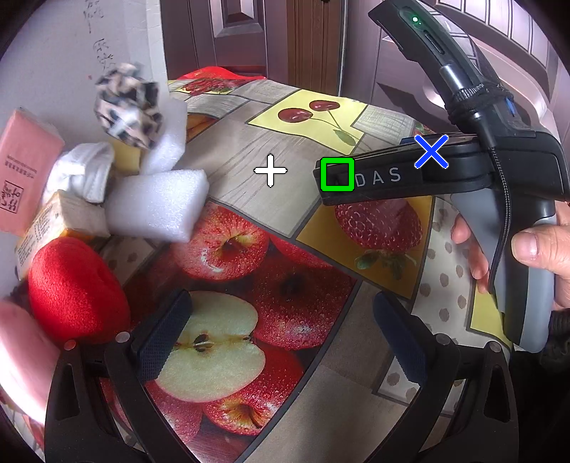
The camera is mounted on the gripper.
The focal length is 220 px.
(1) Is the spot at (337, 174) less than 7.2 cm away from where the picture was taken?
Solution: no
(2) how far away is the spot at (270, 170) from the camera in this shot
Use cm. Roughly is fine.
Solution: 17 cm
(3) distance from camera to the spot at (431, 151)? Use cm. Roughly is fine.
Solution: 6 cm
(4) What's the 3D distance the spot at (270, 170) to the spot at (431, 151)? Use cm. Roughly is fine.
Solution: 13 cm
